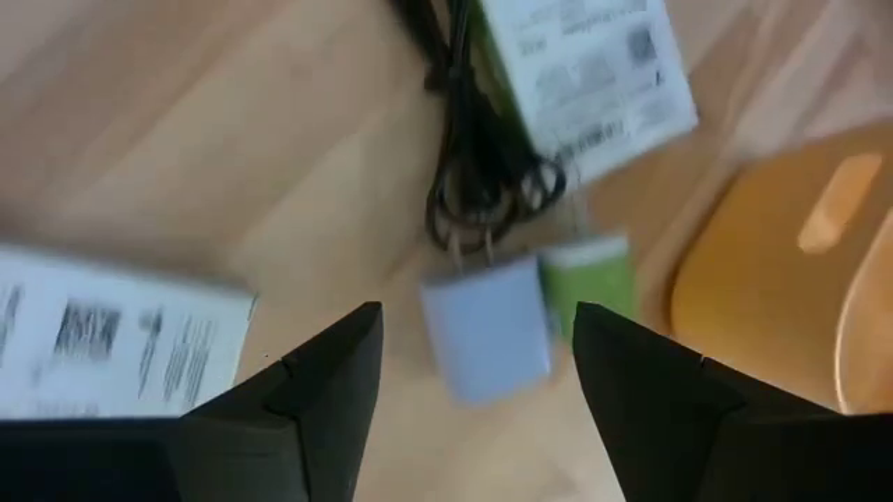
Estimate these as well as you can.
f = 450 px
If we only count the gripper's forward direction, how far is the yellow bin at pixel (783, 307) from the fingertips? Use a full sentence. The remaining forward travel before the fingers are even with the yellow bin at pixel (783, 307) is 1.8 in.
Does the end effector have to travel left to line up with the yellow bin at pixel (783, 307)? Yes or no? no
